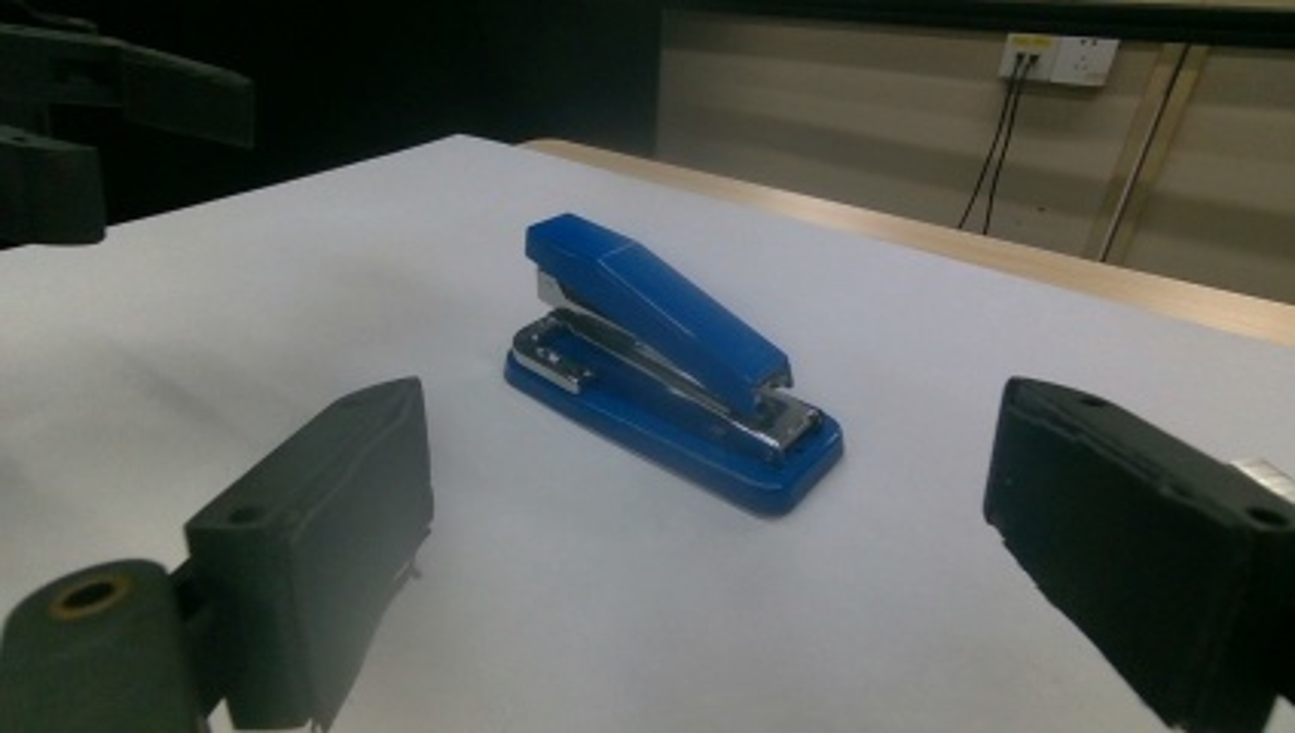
the blue stapler at (639, 358) grasp width (metres): 0.059
the blue stapler at (639, 358) long side (metres): 0.130
lens-to-blue stapler at (639, 358) distance (metres): 0.239
